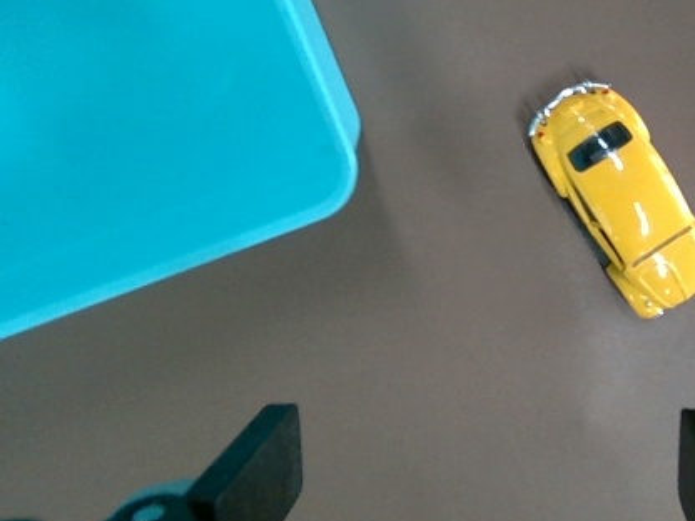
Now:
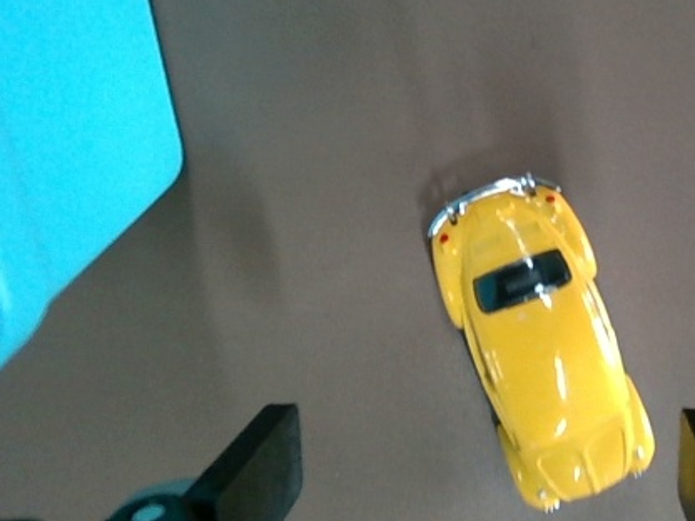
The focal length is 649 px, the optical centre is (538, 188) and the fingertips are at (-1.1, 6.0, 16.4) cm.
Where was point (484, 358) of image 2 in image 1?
[587, 206]
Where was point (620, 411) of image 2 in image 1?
[689, 226]
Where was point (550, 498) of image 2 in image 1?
[655, 306]
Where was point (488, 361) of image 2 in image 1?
[590, 207]
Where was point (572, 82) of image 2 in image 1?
[602, 11]
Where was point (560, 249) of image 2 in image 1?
[620, 121]
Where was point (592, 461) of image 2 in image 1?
[678, 271]
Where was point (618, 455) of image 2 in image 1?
out of view
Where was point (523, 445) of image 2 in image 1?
[627, 262]
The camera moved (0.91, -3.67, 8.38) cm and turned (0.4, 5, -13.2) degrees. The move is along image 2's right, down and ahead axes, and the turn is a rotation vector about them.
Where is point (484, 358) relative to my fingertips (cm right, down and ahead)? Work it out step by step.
Same point in image 1: (587, 206)
Lens distortion: small
Without the rotation = (587, 206) rotated by (-0.4, -5, 13.2) degrees = (525, 215)
Shift in y = 215 - 358 = -143 px
Pixels from centre = 215 - 188 = 27 px
Depth = (focal length * move down - pixels from centre * move ahead) / shift = (649 * (-3.67) - 27 * 8.38) / (-143) = (-2381.83 - 226.26) / (-143) = -2608.09 / (-143) = 18.2 cm
Right of the camera = (x - centre x) * depth / focal length = (484 - 538) * 18.2 / 649 = -1.5 cm
Down from the camera = (y - centre y) * depth / focal length = (358 - 188) * 18.2 / 649 = 4.8 cm
Offset = (right, down, depth) - fingertips = (-1.5, 4.8, 18.2) - (-1.1, 6.0, 16.4) = (-0.4, -1.2, 1.8) cm
Between the fingers? no
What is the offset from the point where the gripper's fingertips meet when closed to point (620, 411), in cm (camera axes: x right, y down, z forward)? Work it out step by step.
Same point in image 1: (689, 226)
Lens distortion: small
Without the rotation = (689, 226) rotated by (-0.4, -5, 13.2) degrees = (618, 256)
Shift in y = 256 - 411 = -155 px
Pixels from centre = 256 - 188 = 68 px
Depth = (focal length * move down - pixels from centre * move ahead) / shift = (649 * (-3.67) - 68 * 8.38) / (-155) = (-2381.83 - 569.84) / (-155) = -2951.67 / (-155) = 19.0 cm
Right of the camera = (x - centre x) * depth / focal length = (620 - 538) * 19.0 / 649 = 2.4 cm
Down from the camera = (y - centre y) * depth / focal length = (411 - 188) * 19.0 / 649 = 6.5 cm
Offset = (right, down, depth) - fingertips = (2.4, 6.5, 19.0) - (-1.1, 6.0, 16.4) = (3.5, 0.5, 2.6) cm
Between the fingers? no
